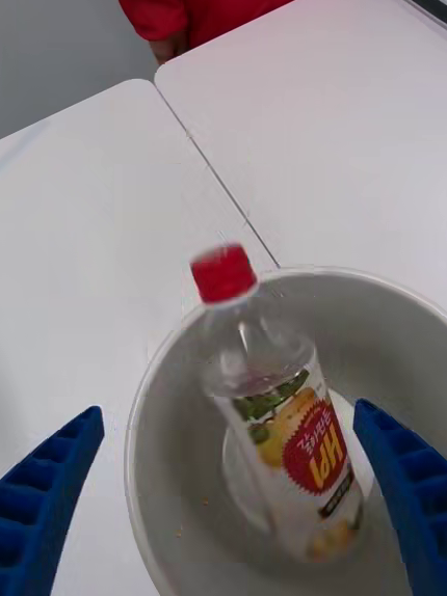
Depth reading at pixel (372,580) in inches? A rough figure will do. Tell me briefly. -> Depth: 10 in.
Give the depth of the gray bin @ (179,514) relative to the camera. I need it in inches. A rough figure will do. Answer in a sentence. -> I'd say 9 in.
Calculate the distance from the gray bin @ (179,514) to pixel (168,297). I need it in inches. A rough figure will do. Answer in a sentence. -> They're about 12 in apart.
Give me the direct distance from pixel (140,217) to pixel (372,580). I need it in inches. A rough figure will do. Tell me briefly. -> ~18 in
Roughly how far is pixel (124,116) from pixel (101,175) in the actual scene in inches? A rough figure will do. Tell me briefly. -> Close to 4 in.
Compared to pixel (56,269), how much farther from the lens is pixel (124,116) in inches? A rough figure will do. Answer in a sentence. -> The gap is 3 in.
